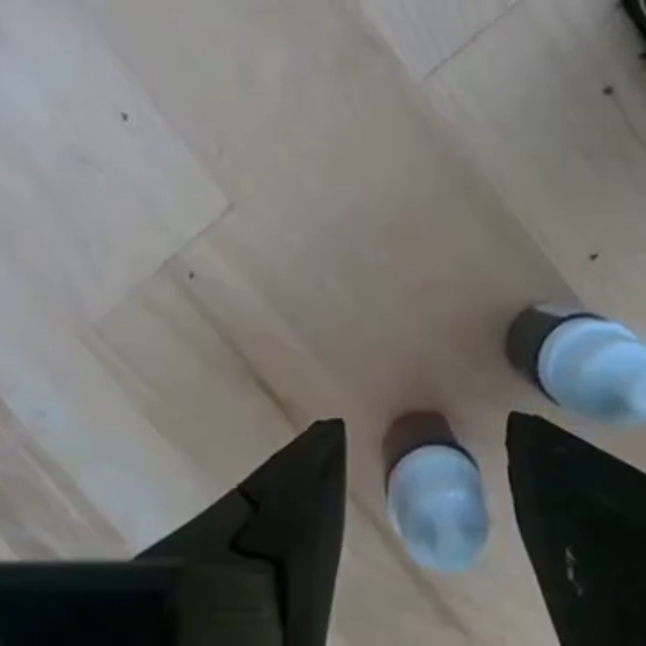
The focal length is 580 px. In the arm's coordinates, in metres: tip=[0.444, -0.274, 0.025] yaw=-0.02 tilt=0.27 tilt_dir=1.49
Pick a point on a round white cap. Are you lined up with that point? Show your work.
Round white cap: pixel (438, 512)
Where the gripper would land: (412, 405)
Offset right in the image ≈ 0.002 m
Offset up in the image ≈ -0.013 m
Image right, in the arm's axes = (cos(yaw), sin(yaw)) = (cos(-0.02), sin(-0.02)) = (1.000, -0.020)
Image up, in the arm's axes = (-sin(yaw), cos(yaw)) = (0.020, 1.000)
Move = offset right * image right + offset up * image up = 0.002 * (1.000, -0.020) + (-0.013) * (0.020, 1.000) = (0.002, -0.013) m
Goal = tip + move = (0.444, -0.274) + (0.002, -0.013) = (0.446, -0.287) m
Length of the move = sqrt(0.002^2 + (-0.013)^2) = 0.013 m
Lined up (within 0.02 m)? 0.013 < 0.02, so yes
